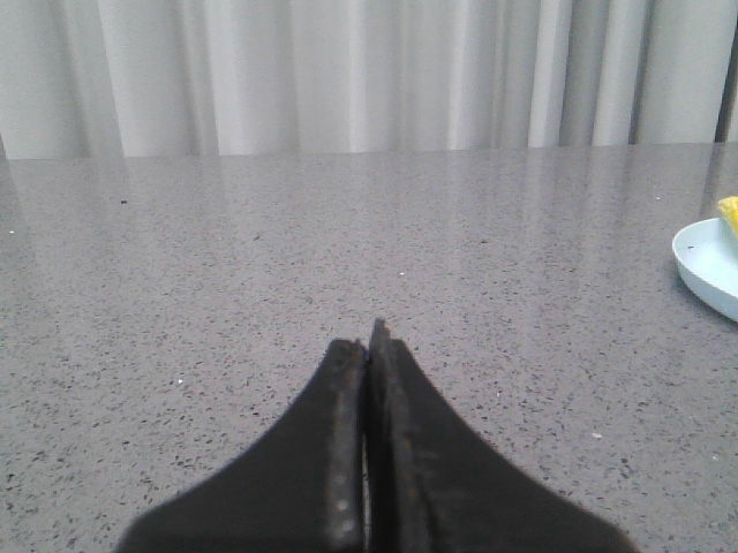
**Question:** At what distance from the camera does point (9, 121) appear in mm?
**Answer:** approx. 736 mm

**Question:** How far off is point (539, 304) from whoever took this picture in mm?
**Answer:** approx. 341 mm

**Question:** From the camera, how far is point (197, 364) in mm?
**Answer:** approx. 291 mm

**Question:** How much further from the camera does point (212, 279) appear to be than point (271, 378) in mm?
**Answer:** approx. 109 mm

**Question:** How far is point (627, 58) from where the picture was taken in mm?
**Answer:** approx. 722 mm

